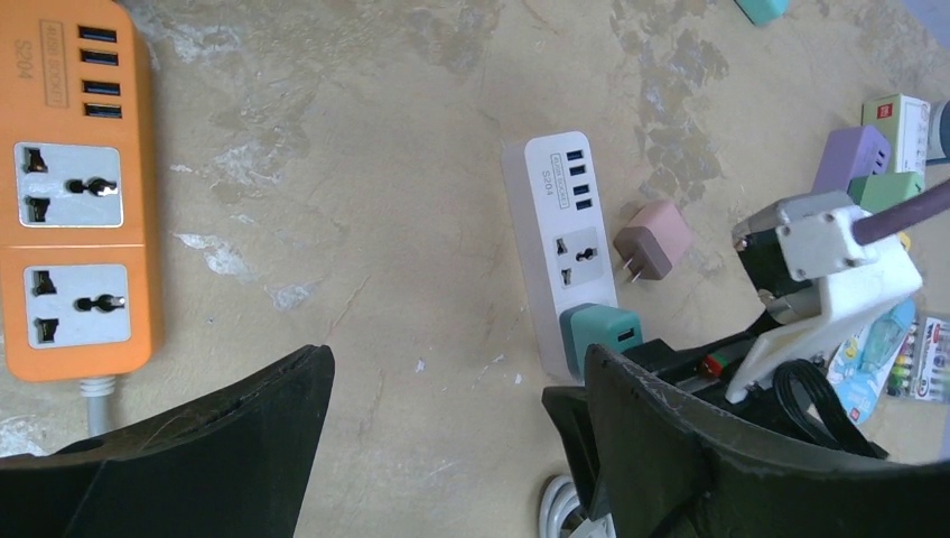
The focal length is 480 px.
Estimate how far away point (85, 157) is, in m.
0.197
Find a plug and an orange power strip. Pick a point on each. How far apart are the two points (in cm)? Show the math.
Plug: at (654, 240), depth ≈ 33.7 cm
Orange power strip: at (81, 271), depth ≈ 19.8 cm
Gap across the image ≈ 28.9 cm
Depth gap = 33.7 - 19.8 = 13.9 cm
Distance = √(gap across the image² + depth gap²) = √(28.9² + 13.9²) = 32.1 cm
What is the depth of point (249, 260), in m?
0.253
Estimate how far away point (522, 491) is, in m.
0.334
